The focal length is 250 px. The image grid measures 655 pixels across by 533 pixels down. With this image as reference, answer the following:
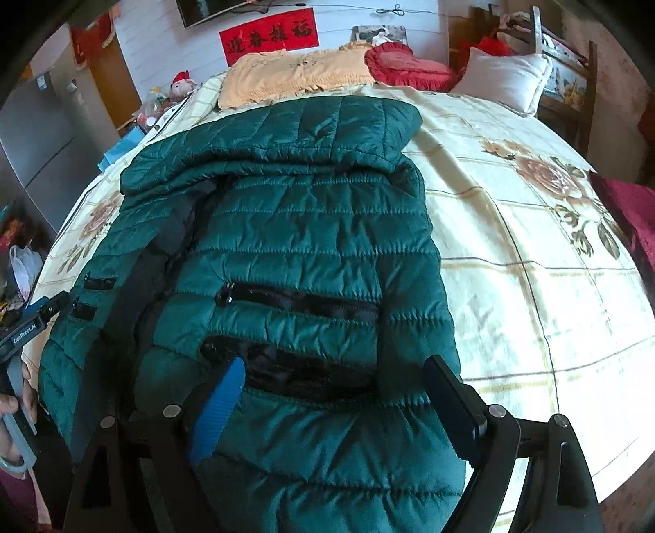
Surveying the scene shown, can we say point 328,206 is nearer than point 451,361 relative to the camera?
No

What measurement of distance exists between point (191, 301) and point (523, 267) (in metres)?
0.275

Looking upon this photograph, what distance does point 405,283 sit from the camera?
0.504 feet

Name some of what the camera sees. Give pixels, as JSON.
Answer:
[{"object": "wooden chair", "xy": [565, 74]}]

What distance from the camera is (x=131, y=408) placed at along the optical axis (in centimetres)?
12.3

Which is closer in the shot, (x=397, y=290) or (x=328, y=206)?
(x=397, y=290)

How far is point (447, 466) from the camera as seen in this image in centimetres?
9.0

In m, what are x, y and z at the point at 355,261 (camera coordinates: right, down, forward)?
(0.017, -0.020, 0.172)

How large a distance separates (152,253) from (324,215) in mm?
177

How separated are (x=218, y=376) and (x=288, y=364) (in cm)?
5.5

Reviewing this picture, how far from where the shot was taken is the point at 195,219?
0.758 feet

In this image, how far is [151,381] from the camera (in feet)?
0.436

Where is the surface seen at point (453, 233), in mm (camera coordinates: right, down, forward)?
(113, -53, 207)

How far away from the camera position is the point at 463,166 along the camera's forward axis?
27.3 centimetres

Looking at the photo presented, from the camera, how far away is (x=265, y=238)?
0.645 feet

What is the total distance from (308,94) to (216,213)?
35.01 inches

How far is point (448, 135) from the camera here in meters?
0.326

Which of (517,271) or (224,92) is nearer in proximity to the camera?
(517,271)
